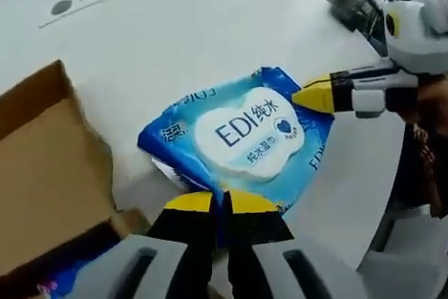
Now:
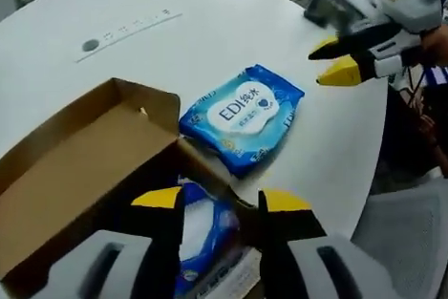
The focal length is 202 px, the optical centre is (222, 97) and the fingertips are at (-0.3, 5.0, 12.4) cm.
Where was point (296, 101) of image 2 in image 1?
[326, 131]
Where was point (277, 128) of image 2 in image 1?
[301, 170]
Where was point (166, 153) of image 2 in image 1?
[96, 232]
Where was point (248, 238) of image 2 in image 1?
out of view
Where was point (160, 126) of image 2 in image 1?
[97, 181]
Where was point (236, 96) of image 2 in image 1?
[245, 106]
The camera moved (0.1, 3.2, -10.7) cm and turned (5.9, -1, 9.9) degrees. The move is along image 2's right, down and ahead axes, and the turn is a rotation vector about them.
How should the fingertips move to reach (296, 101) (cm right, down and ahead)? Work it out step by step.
Same point in image 1: (326, 131)
Lens distortion: too large to triangulate
Depth by eye ≈ 28.5 cm
Right of the camera ≈ 11.0 cm
Down from the camera ≈ 0.6 cm
Offset = (right, down, depth) - fingertips = (11.0, 0.6, 28.5) - (-0.3, 5.0, 12.4) = (11.3, -4.4, 16.1) cm
Between the fingers? no
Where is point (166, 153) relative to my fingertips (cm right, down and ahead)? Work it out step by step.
Same point in image 1: (96, 232)
Lens distortion: too large to triangulate
Depth by eye ≈ 17.4 cm
Right of the camera ≈ -5.1 cm
Down from the camera ≈ 5.1 cm
Offset = (right, down, depth) - fingertips = (-5.1, 5.1, 17.4) - (-0.3, 5.0, 12.4) = (-4.8, 0.1, 5.0) cm
Between the fingers? no
